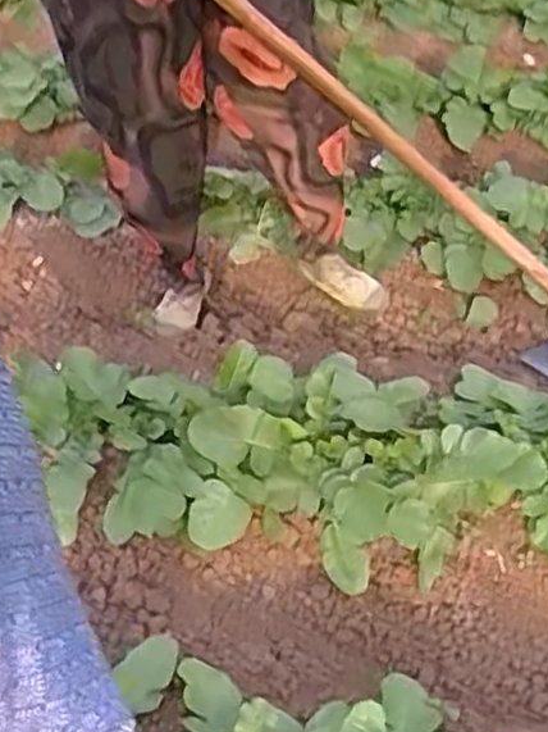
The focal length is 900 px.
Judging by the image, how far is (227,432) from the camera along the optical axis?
1493mm

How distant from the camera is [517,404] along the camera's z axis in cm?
149.5

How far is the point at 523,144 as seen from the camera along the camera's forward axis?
2314 mm

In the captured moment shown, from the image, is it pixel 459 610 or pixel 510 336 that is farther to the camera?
pixel 510 336

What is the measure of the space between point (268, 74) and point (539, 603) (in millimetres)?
959

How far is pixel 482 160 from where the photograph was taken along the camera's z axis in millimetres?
2302

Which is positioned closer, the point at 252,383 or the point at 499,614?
the point at 499,614

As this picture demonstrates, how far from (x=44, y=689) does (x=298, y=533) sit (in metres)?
1.165

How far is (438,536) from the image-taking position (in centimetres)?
142.9

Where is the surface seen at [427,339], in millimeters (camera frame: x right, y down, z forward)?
(309, -54, 1791)

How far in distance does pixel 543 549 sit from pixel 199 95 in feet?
2.989

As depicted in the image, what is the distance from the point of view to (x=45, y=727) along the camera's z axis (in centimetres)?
34.2

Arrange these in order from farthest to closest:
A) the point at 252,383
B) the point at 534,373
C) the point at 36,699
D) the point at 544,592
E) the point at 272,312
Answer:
the point at 272,312 > the point at 534,373 > the point at 252,383 > the point at 544,592 > the point at 36,699

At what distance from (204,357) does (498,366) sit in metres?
0.586

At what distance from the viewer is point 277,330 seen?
72.51 inches

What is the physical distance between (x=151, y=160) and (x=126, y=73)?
0.489ft

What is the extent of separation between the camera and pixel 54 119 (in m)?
2.699

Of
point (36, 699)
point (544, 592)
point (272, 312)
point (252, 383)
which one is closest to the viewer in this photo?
point (36, 699)

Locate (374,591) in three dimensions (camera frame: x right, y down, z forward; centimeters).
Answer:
(16.6, 37.3, 145.8)

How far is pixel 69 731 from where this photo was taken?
35.4 centimetres

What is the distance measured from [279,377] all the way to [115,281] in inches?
26.37

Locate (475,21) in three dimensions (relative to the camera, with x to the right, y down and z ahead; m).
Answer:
(0.614, -1.042, 2.728)

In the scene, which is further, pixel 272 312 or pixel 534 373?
pixel 272 312
